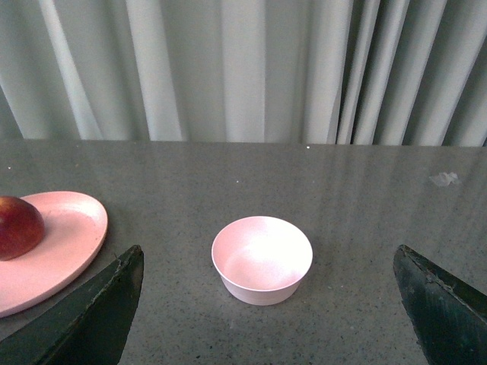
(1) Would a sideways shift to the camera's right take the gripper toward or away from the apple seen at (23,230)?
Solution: away from
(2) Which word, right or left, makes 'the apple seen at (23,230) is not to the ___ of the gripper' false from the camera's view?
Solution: left
